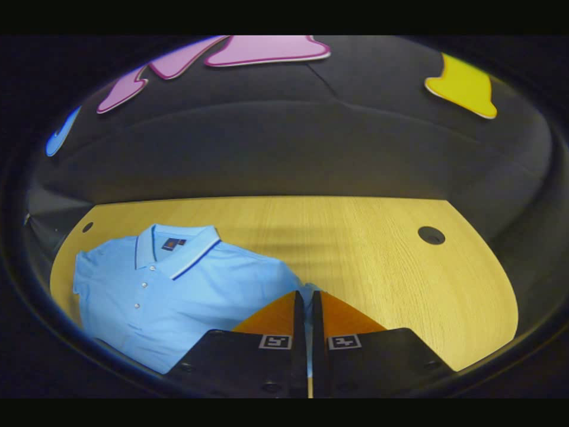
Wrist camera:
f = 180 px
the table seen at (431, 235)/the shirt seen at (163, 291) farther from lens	The table.
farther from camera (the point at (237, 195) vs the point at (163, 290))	The point at (237, 195).
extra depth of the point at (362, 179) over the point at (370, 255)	8.9 cm.
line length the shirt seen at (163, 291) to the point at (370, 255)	32.3 cm.
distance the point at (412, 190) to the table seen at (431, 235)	13.5 cm.
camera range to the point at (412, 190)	33.5 cm.
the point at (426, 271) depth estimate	19.7 cm.
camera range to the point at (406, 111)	17.6 cm.
